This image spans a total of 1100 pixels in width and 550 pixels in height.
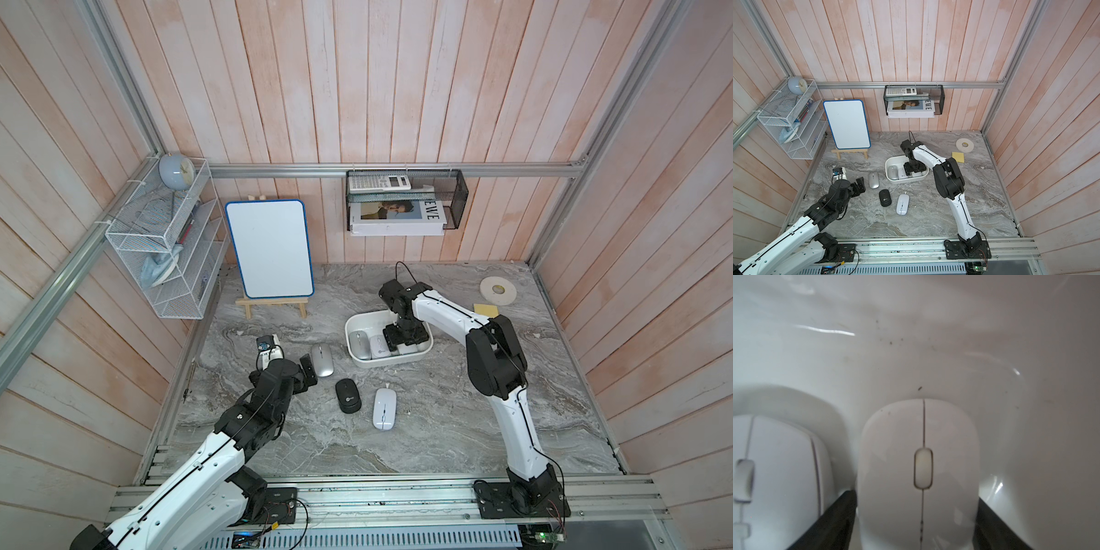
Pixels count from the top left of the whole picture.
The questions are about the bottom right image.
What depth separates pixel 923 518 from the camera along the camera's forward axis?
0.073 metres

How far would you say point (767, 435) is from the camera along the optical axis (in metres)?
0.064

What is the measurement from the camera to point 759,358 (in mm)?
62

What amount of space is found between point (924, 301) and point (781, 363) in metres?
0.066

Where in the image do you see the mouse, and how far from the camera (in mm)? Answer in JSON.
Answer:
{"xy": [919, 477], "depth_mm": 73}

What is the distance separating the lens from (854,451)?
0.280ft

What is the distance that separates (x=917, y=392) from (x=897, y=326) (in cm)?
2.9

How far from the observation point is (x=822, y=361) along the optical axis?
0.066 m

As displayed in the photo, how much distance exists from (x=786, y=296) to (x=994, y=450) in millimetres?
121

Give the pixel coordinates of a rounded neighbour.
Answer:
(759, 465)

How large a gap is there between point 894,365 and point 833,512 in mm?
71

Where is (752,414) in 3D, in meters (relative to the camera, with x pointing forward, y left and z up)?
(0.064, 0.072, -0.001)

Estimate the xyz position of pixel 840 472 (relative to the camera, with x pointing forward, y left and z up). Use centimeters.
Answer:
(8.9, 4.5, -3.3)

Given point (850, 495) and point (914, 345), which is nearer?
point (914, 345)

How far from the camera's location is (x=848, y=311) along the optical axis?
6.0 centimetres

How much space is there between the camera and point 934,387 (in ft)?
0.249

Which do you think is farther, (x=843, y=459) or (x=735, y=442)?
(x=843, y=459)

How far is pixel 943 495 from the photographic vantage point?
0.074 m
